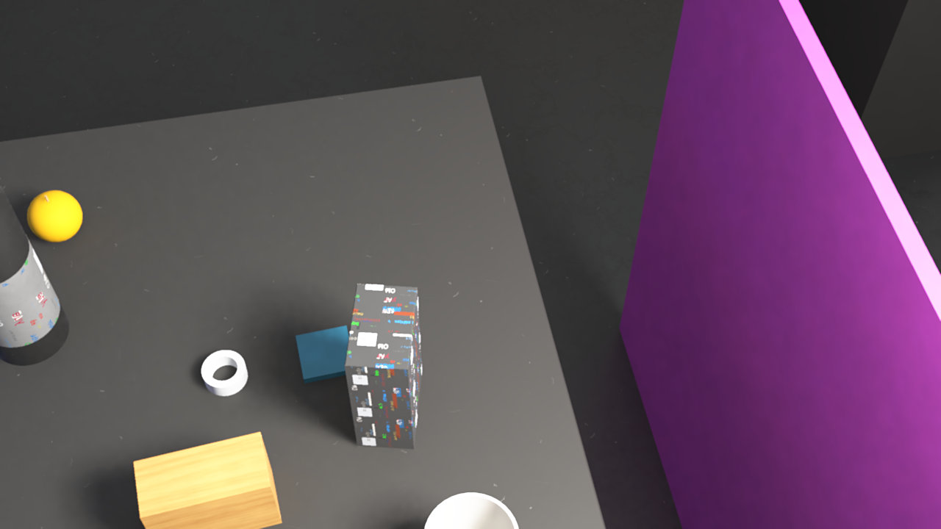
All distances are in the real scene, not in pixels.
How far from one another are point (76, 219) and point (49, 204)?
36 mm

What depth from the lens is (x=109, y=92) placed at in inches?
102.59

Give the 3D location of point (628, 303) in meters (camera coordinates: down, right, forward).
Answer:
(0.071, 0.287, 2.150)

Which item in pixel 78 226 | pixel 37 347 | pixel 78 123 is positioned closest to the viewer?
pixel 37 347

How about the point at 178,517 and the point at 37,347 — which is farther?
the point at 37,347

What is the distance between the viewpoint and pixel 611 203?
7.976 ft

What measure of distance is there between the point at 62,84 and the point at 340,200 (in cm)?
139.0

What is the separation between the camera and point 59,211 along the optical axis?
1407 millimetres

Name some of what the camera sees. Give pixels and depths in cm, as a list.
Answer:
- tile (323,353): 134.5 cm
- block (209,487): 116.2 cm

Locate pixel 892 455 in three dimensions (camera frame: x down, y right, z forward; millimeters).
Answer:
(190, 419, 1177)

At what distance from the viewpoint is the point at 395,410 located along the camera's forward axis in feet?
3.99

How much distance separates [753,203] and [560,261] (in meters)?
0.91

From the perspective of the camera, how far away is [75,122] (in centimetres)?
255.4

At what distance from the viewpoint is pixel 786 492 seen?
1.49m

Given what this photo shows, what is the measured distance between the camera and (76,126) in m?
2.55

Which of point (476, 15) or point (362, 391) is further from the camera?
point (476, 15)

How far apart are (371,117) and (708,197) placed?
1.539 ft

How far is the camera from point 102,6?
108.86 inches
